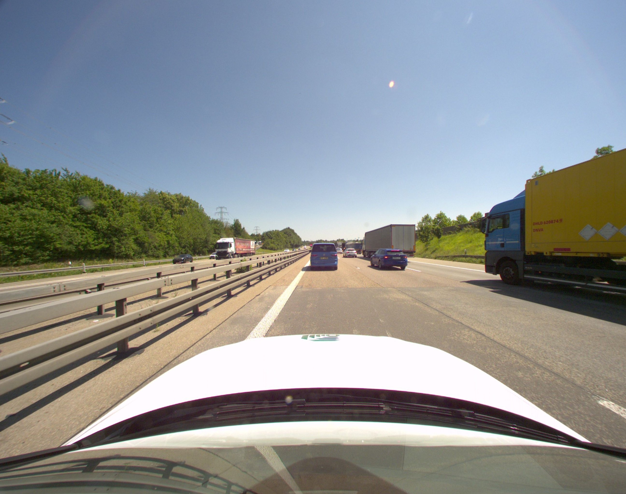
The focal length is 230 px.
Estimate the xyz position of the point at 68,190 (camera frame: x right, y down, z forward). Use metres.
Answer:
(-31.13, -6.75, 29.32)

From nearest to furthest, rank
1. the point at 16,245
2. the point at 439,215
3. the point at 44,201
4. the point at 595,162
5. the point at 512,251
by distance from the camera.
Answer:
the point at 595,162 → the point at 512,251 → the point at 16,245 → the point at 44,201 → the point at 439,215

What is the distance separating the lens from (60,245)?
26150mm

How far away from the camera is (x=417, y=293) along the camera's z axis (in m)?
7.60

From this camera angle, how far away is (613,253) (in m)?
6.21

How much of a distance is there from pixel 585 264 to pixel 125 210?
162ft

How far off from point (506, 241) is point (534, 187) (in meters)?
2.26

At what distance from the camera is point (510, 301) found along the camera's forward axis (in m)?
6.53

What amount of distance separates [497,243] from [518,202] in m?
1.86

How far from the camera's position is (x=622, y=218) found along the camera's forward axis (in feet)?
19.5

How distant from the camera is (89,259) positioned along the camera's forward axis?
30.7m

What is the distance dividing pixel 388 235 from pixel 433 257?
10.6 metres

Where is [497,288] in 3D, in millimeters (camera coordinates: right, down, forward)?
(6526, 1539, 8480)

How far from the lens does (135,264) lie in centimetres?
3211

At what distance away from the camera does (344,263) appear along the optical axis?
2269 cm

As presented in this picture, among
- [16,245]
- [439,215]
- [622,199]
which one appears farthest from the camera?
[439,215]

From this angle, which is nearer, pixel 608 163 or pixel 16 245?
pixel 608 163

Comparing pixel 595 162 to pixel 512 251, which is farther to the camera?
pixel 512 251

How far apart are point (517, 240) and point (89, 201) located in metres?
45.1

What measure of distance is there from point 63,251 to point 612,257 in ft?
141

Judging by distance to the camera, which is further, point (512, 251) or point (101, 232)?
point (101, 232)

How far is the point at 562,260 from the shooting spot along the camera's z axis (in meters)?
8.02

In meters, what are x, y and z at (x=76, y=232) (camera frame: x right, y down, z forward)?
(-28.78, -1.52, 27.96)
